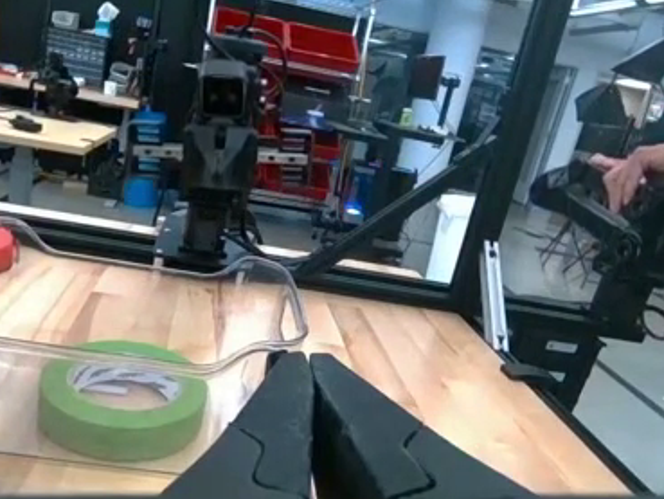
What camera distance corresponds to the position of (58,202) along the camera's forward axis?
2716 millimetres

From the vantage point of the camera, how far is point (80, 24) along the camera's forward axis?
440.1 cm

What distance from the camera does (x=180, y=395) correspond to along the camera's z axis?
0.399 metres

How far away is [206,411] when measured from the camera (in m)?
0.407

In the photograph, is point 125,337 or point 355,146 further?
point 355,146

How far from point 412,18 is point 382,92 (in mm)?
645

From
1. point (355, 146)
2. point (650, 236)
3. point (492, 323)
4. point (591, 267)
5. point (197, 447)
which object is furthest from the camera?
point (355, 146)

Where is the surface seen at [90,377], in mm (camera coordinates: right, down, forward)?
(-181, 96, 413)

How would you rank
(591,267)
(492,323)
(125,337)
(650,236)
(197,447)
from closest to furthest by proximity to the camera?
(197,447), (125,337), (492,323), (650,236), (591,267)

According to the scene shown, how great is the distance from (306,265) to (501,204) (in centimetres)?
26.1

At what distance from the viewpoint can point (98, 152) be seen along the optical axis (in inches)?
86.02

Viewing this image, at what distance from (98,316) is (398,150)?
11.613 feet

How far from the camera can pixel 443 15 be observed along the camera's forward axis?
15.035ft

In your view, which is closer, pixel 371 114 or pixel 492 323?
pixel 492 323

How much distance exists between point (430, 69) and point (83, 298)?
375.6cm

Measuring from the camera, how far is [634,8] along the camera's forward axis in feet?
16.366

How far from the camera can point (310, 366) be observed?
0.099 m

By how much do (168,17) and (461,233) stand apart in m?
4.254

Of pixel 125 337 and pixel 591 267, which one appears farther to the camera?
pixel 591 267

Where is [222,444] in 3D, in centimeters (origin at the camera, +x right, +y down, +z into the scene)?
(-1.3, 2.4, 6.8)

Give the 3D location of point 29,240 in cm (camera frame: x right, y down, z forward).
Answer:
(-39.4, -1.3, 71.5)

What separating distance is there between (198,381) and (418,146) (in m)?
3.774

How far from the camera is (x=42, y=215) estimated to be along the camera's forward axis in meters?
0.772
